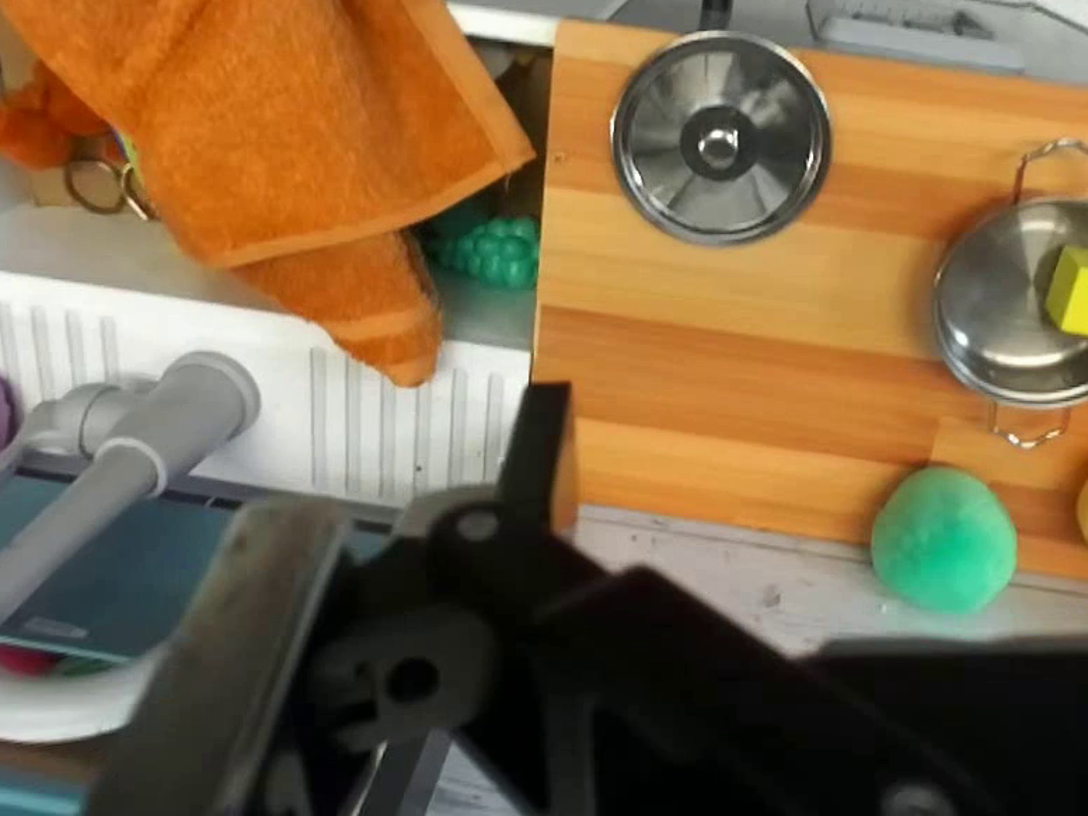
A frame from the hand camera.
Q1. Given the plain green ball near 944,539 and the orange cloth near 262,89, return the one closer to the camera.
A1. The orange cloth.

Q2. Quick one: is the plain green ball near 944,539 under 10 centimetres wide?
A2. Yes.

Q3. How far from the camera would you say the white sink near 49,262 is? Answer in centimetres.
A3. 53.1 centimetres.

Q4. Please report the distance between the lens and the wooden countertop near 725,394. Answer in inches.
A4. 22.0 inches.

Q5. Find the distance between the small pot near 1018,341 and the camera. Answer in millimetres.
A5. 517 millimetres.

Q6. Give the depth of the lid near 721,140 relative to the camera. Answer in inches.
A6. 19.3 inches.

